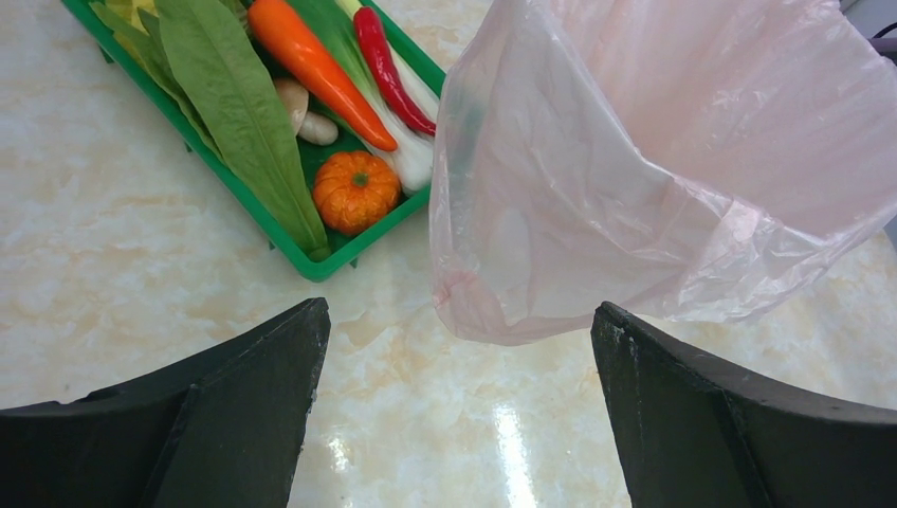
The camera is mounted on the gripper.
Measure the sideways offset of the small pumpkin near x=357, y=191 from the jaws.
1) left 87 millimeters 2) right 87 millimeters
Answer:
1
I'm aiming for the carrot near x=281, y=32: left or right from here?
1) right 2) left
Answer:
2
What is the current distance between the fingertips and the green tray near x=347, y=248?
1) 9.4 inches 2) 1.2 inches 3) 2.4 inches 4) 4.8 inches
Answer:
1
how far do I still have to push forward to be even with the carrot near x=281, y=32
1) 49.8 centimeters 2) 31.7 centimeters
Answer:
2
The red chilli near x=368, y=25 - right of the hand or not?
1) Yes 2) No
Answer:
2
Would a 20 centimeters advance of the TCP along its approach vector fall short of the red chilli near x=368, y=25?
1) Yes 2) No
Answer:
1
